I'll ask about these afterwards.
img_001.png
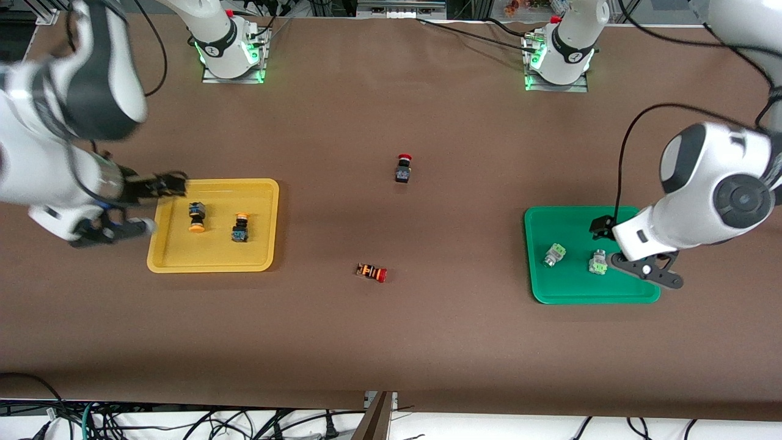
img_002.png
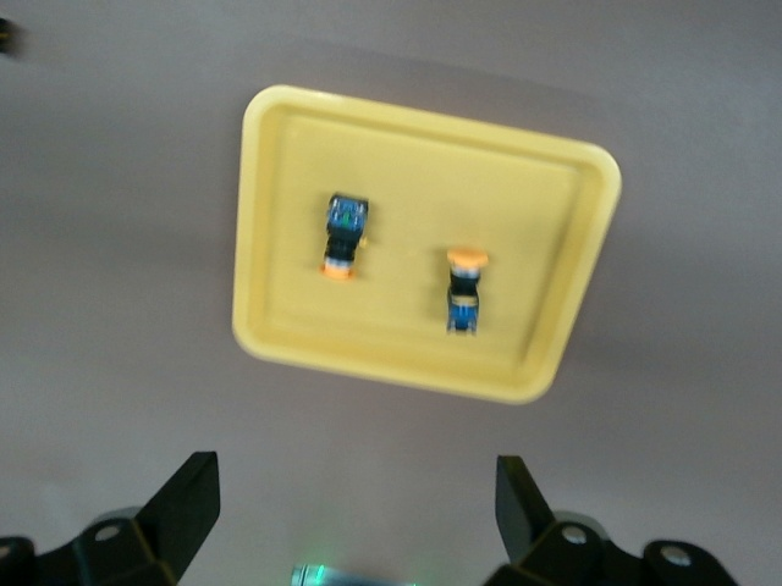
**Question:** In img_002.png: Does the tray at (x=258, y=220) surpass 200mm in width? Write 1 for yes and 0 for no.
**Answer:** 1

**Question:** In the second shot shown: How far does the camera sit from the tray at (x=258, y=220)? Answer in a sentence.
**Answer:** The tray at (x=258, y=220) sits about 453mm away.

